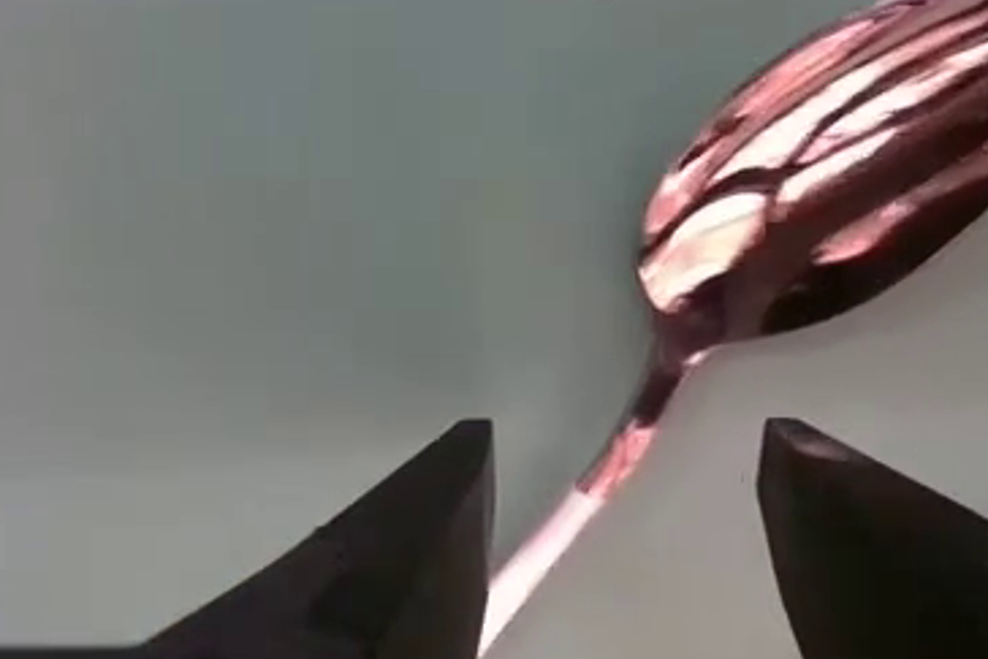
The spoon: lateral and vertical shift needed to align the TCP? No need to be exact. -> 24 mm to the right, 39 mm up
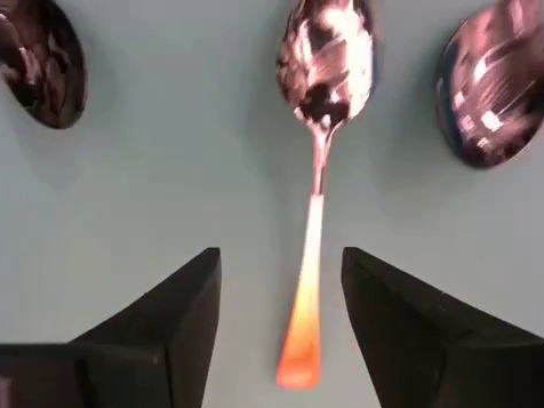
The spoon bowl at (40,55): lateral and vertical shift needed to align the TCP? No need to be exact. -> 82 mm to the left, 58 mm up
